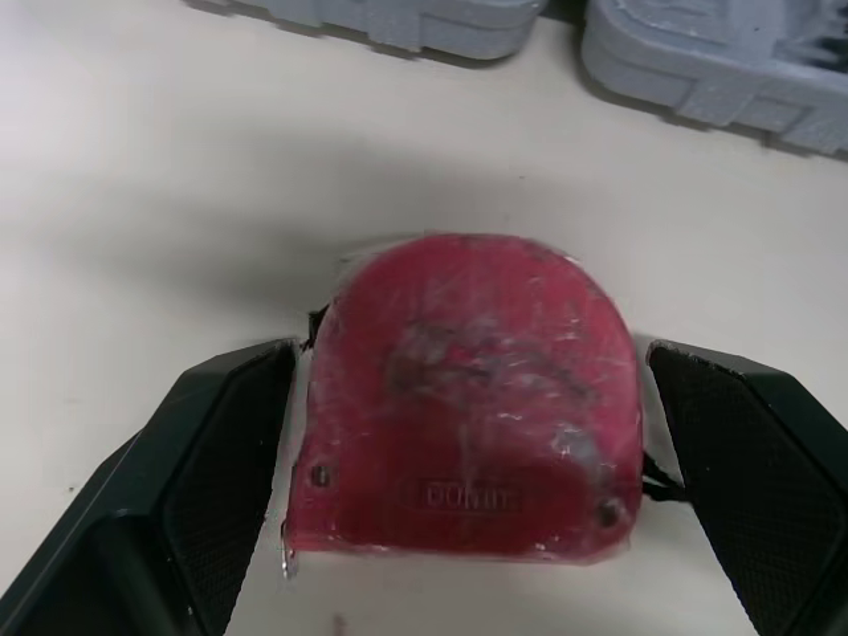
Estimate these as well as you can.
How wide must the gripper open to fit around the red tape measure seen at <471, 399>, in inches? Approximately 2 inches.
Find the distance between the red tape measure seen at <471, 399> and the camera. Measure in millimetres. Approximately 80 millimetres.
